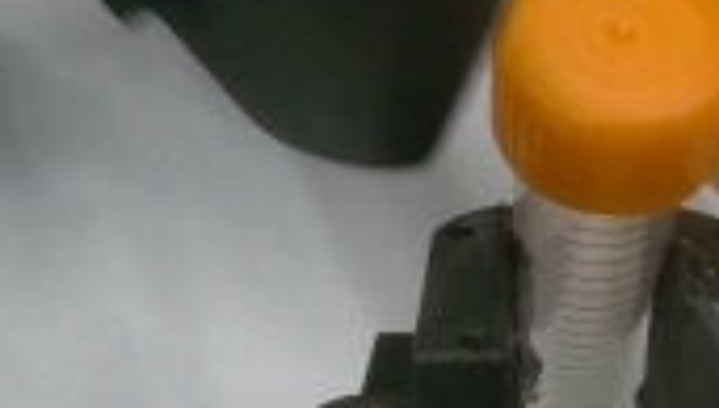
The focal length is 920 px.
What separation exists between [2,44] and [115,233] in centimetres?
9.4

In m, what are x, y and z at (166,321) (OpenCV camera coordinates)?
(-0.047, 0.030, 0.237)

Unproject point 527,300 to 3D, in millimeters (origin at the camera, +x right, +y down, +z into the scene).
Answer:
(17, 10, 91)

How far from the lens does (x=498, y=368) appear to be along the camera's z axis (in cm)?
7.2

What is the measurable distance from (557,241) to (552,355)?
19 mm

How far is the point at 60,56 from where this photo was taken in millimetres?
305

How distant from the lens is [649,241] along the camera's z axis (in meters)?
0.081

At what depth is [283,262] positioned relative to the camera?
0.797 ft

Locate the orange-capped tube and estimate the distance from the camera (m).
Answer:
(607, 157), 0.057 m

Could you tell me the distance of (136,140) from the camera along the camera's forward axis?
278 millimetres

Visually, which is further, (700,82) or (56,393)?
(56,393)

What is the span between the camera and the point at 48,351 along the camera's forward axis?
237 millimetres

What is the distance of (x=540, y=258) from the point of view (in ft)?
0.282

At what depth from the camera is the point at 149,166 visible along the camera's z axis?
10.66 inches

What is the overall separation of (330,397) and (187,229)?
0.218ft

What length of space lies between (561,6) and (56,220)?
224mm

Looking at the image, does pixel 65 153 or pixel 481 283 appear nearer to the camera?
pixel 481 283

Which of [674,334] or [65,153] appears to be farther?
[65,153]
